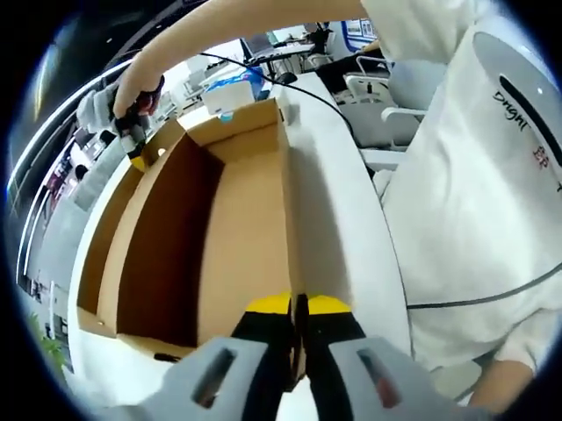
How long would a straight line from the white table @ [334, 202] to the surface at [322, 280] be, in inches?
approximately 3.6 inches
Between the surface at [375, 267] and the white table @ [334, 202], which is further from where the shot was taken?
the white table @ [334, 202]
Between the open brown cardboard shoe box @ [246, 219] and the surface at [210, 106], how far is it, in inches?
approximately 9.4 inches
